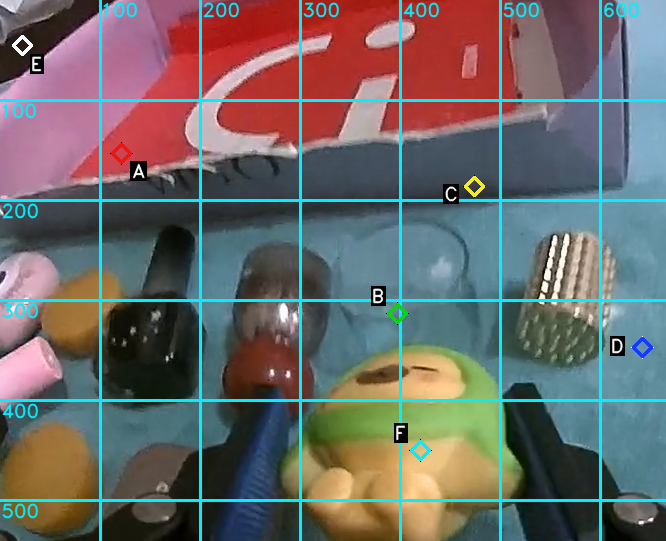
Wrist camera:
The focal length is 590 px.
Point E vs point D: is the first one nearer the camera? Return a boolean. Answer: False
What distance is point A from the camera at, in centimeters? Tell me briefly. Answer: It's 33.3cm away.
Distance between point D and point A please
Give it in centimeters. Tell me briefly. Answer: I get 29.8cm.
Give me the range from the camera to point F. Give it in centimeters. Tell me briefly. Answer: It's about 9.2cm away.
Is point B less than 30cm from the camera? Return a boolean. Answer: True
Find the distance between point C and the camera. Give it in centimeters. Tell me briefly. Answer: Its depth is about 20.7cm.
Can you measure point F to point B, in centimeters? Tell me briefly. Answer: It comes to 9.4cm.
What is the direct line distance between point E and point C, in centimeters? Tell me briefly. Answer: Best guess: 113.5cm.
